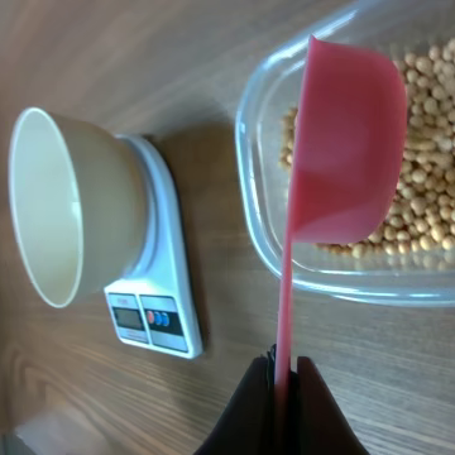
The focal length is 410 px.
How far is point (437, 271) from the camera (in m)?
0.16
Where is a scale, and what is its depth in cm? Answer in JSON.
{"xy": [149, 297], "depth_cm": 39.8}
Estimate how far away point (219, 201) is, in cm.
34.4
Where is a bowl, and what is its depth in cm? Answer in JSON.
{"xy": [70, 151], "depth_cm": 29.0}
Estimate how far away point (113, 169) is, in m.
0.32
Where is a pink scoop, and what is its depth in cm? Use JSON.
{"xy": [351, 118], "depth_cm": 11.6}
